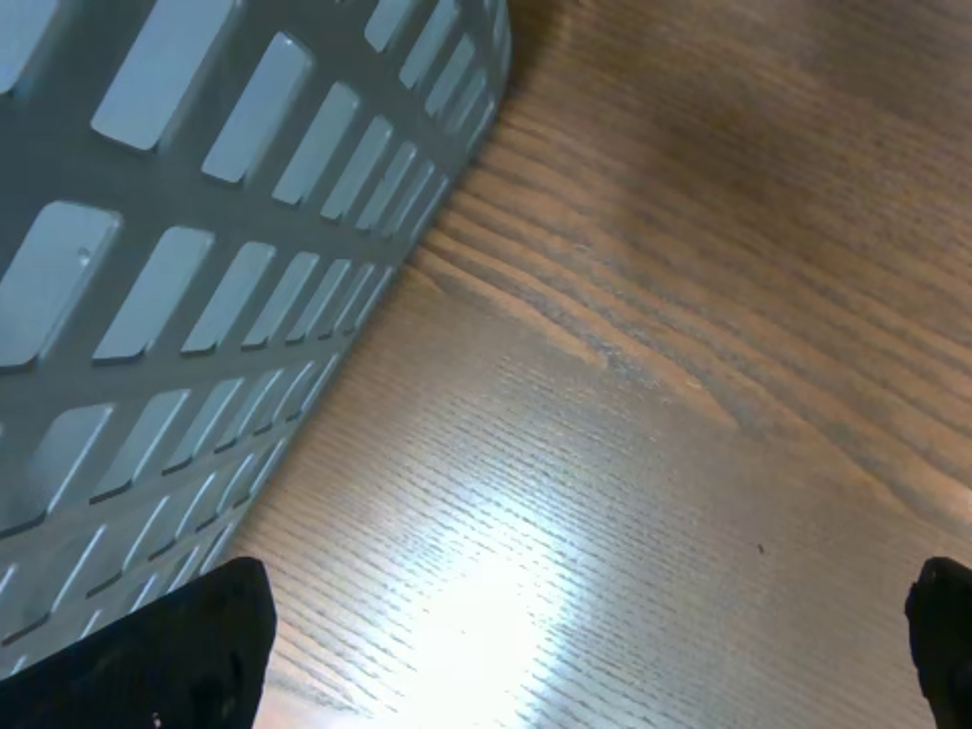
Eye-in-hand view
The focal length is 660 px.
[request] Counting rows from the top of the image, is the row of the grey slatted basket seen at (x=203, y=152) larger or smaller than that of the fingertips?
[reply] smaller
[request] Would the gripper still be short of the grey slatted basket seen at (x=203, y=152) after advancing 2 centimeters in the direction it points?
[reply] yes
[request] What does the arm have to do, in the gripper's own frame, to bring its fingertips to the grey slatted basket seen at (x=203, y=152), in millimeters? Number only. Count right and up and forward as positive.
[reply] -67, 55, 49
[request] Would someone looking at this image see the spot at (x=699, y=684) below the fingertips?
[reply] yes
